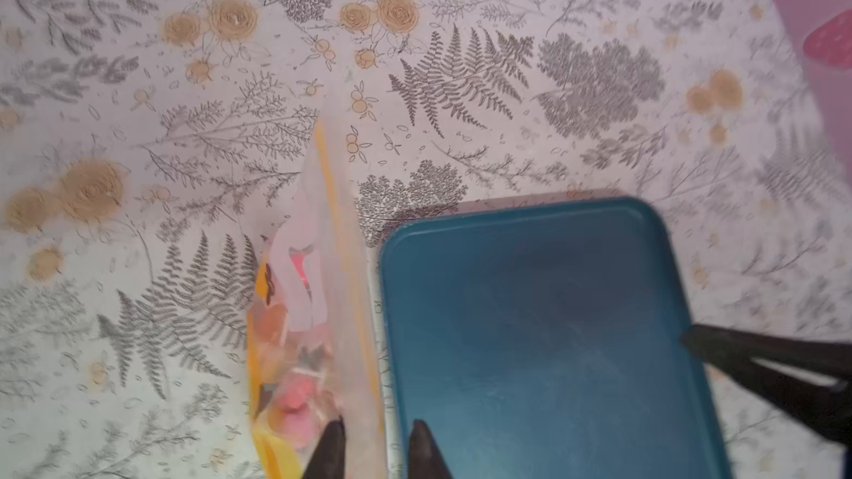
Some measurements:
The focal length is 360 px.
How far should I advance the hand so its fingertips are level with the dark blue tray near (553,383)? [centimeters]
13.8
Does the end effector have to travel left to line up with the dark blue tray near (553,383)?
no
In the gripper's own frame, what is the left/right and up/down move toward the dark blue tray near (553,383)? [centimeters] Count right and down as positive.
13.5, 14.2
